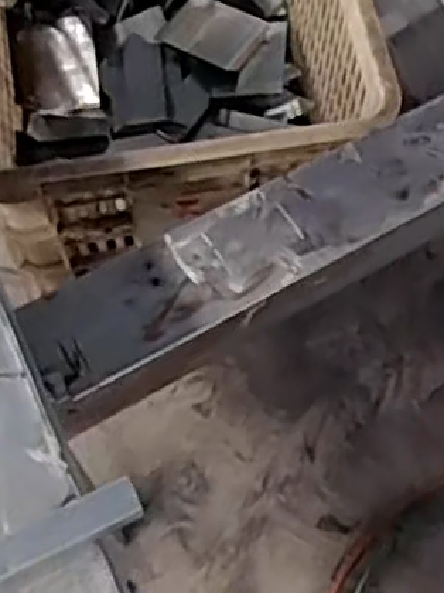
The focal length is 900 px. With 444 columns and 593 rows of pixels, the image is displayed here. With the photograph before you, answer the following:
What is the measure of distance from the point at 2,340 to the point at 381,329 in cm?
85.4

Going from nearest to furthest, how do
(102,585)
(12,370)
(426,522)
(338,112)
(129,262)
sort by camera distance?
(102,585), (12,370), (129,262), (338,112), (426,522)

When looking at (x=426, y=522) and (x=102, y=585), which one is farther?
(x=426, y=522)

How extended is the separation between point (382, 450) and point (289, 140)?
2.133 feet

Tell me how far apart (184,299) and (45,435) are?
16.8 centimetres

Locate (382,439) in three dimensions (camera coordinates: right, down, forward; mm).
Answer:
(222, 197, 1235)

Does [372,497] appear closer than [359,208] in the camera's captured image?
No

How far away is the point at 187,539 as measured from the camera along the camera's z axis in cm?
120.6

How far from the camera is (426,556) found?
3.872 ft

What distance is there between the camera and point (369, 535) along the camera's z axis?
1.188m

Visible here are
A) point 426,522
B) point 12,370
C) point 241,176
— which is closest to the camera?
point 12,370

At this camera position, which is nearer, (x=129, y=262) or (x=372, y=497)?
(x=129, y=262)

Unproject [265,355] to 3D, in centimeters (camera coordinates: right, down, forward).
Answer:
(6.1, 8.3, 126.1)

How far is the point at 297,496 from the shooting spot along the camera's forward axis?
121.0 centimetres

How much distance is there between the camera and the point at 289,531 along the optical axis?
1.189m

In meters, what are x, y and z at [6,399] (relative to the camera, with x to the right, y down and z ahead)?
(-0.118, 0.056, 0.507)

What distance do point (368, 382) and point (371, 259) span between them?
0.616 m

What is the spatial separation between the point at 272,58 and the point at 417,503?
2.040ft

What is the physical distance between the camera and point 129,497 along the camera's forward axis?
1.519 ft

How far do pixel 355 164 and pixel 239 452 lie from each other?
0.646m

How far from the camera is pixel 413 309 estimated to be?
1306 millimetres

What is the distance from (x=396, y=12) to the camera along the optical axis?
4.306ft

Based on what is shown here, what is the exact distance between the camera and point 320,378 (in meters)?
1.271
